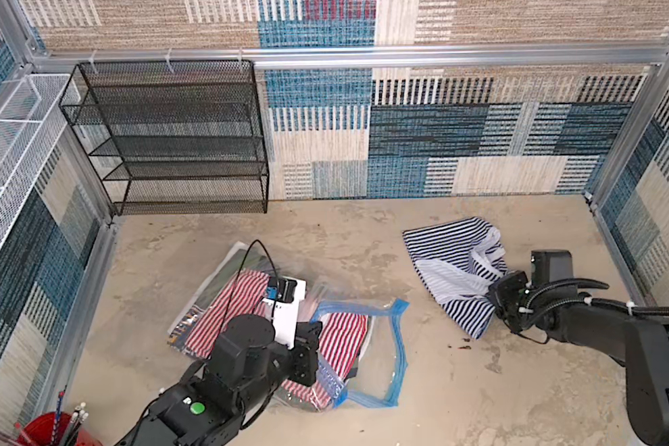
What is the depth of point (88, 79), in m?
0.957
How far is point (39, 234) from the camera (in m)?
0.997
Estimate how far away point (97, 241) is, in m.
1.225
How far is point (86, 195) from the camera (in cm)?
118.9
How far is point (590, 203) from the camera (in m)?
1.246
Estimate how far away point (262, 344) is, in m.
0.575
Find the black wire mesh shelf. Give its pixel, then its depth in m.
(153, 130), 1.102 m
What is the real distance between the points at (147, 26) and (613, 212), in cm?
108.2
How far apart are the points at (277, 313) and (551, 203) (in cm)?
86.2
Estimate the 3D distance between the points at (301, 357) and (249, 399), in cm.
9.5
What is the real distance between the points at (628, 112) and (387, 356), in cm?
73.0
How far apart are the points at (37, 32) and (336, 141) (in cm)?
60.2
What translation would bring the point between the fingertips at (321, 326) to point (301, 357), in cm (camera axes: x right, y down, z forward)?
-2.5, 2.6, -9.9
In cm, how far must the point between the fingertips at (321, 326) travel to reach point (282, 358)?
12.4
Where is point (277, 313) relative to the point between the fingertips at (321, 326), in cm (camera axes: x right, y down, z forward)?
-5.5, -3.3, -11.2
